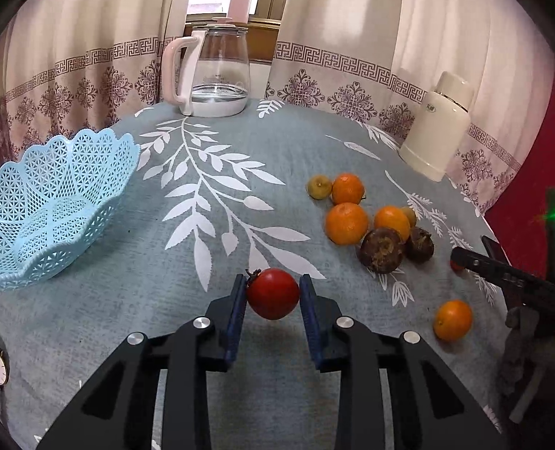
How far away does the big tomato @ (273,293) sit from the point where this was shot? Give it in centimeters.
roughly 10.8 cm
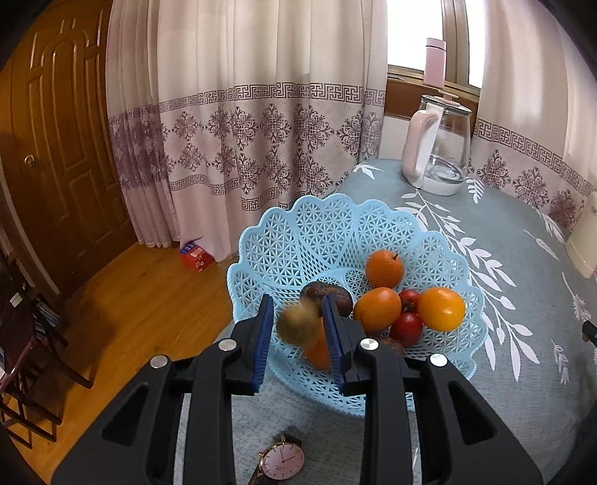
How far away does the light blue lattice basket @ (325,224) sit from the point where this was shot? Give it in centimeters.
roughly 24.4 cm
